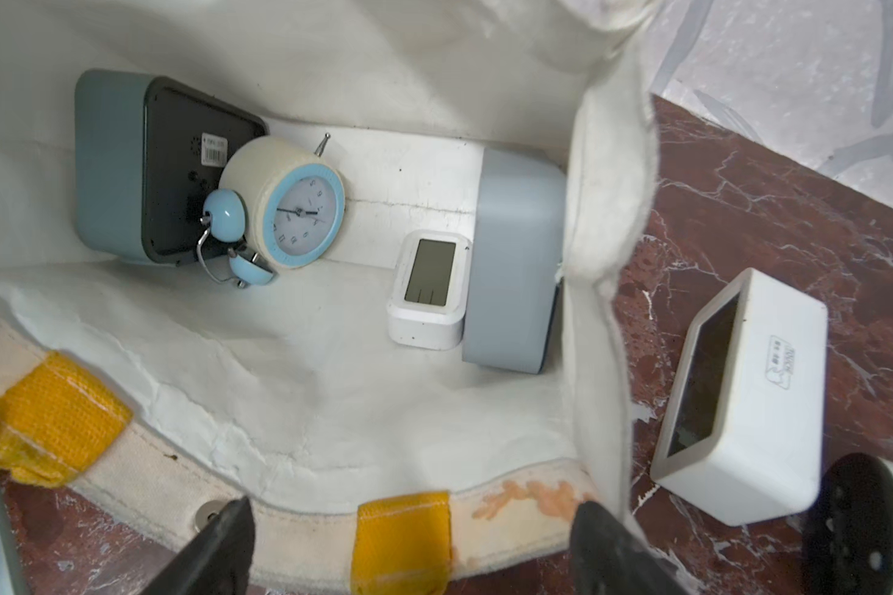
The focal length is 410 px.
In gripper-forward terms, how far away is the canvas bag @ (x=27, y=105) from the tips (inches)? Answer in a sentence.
Counting only the direction the gripper points, the canvas bag @ (x=27, y=105) is ahead of the jaw tips by 6.2 inches.
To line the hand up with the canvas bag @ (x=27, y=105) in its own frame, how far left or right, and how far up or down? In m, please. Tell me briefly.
Move the gripper 0.193 meters left and 0.070 meters up.
